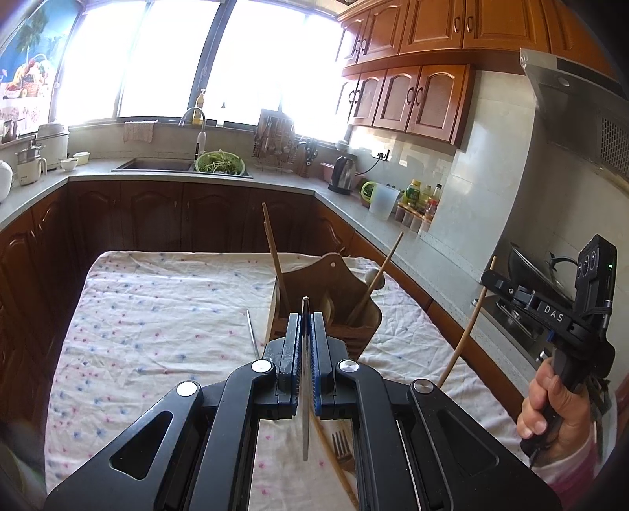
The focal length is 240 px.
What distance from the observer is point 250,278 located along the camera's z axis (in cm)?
54.3

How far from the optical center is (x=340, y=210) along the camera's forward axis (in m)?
1.099

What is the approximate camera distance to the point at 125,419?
195mm

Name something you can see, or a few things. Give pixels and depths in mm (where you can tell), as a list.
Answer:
- wooden chopstick (334, 460): 232 mm
- stove (522, 322)
- sink (155, 165)
- kettle (343, 177): 1417 mm
- white dotted cloth (157, 315): 374 mm
- metal chopstick (252, 334): 402 mm

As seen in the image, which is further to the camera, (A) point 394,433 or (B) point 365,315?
(B) point 365,315

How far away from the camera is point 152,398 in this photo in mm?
241

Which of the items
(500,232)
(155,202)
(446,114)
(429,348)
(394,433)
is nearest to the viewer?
(394,433)

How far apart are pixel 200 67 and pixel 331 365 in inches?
80.50

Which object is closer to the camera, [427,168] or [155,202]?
[155,202]

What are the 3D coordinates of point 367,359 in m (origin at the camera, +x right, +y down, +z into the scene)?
(0.120, 0.187, 0.410)

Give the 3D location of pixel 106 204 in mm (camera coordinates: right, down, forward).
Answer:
(-1024, -279, 942)

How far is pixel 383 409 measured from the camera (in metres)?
0.054

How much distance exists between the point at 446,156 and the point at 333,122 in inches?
39.87

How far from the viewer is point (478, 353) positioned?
457mm

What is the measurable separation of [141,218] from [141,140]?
0.679 m

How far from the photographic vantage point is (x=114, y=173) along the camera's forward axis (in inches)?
35.25

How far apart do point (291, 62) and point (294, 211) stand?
1.321m

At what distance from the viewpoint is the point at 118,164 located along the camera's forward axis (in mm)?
1072
